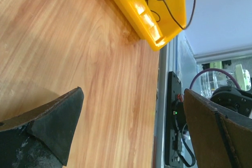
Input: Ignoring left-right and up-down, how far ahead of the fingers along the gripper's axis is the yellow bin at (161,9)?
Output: around 221 millimeters
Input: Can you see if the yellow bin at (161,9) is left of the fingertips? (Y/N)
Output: N
